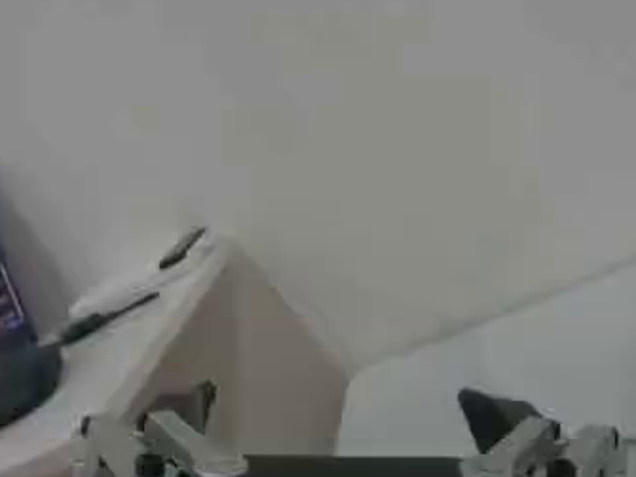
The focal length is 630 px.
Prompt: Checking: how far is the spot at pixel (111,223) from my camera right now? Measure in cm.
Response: 72.3

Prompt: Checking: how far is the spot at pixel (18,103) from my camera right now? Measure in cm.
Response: 69.1

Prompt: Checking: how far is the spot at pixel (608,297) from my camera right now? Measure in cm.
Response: 60.6

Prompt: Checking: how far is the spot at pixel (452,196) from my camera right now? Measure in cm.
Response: 65.1

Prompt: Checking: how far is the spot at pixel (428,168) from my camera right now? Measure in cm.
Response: 64.5

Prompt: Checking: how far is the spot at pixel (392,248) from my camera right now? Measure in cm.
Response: 68.0

